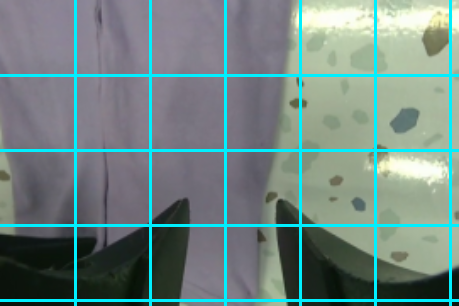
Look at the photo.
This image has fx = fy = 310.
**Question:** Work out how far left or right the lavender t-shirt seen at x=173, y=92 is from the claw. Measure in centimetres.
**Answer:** Left: 4.1 cm.

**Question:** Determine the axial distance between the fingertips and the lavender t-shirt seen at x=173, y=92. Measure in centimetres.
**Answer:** 9.4 cm.

